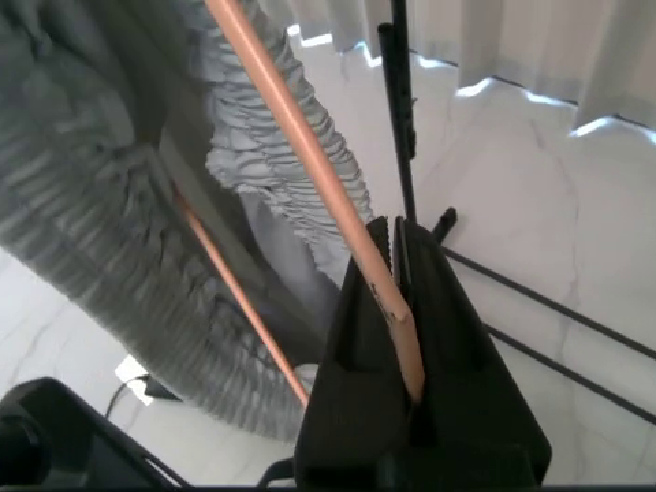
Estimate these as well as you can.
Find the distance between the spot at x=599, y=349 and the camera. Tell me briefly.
Close to 42 in.
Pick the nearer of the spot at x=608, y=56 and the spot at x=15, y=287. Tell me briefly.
The spot at x=608, y=56.
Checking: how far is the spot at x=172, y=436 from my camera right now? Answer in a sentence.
The camera is 47 in from the spot at x=172, y=436.
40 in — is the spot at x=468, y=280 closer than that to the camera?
no
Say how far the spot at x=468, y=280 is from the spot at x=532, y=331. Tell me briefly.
About 8 in, straight-line.
